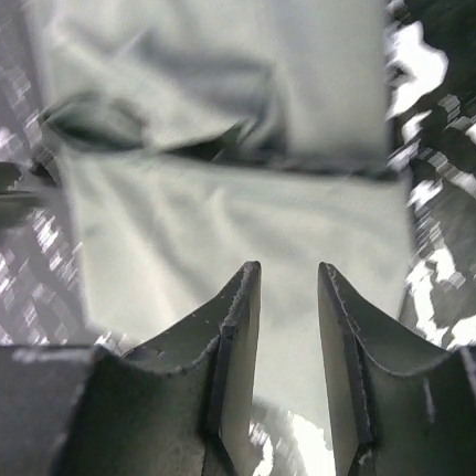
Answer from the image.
Input: In 3D, how far are the fingertips from the grey cloth at <193, 44>?
Options: 15 cm | 25 cm
Output: 15 cm
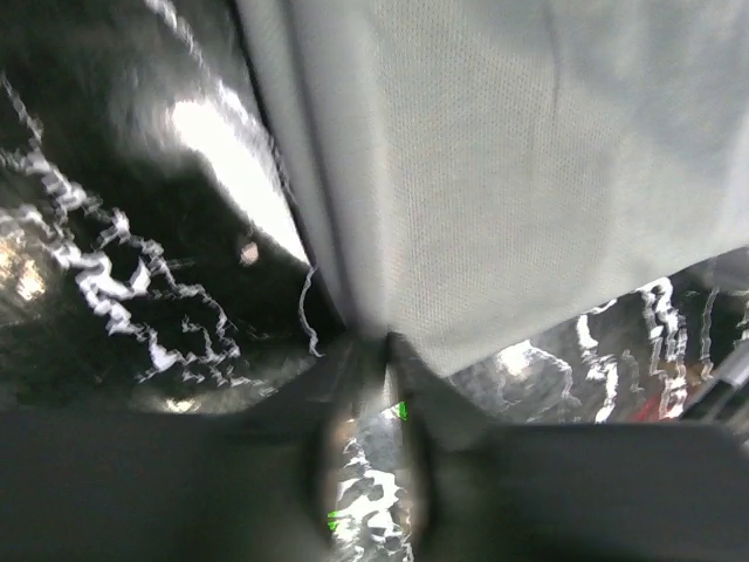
Input: In 3D, how far are the fingertips from the grey cloth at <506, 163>?
Options: 4 cm | 13 cm | 24 cm | 7 cm
Output: 7 cm
